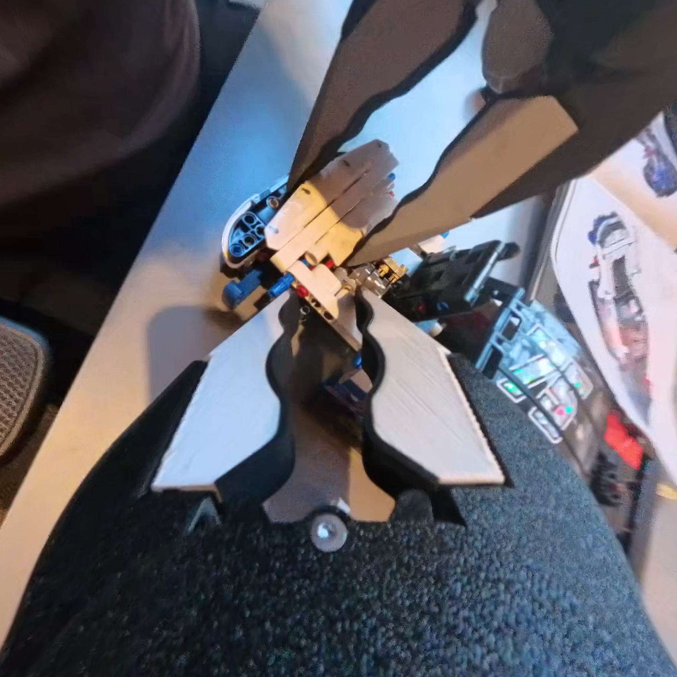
the spot at (371, 93) vs the printed instruction sheet near (621, 294), which is further away Answer: printed instruction sheet near (621, 294)
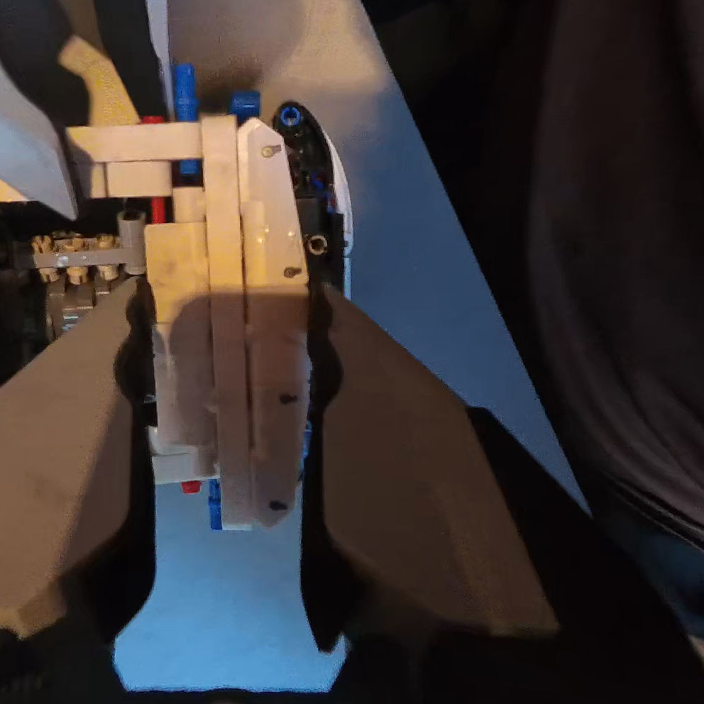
the spot at (594, 342) vs the spot at (287, 0), which is further away Answer: spot at (594, 342)
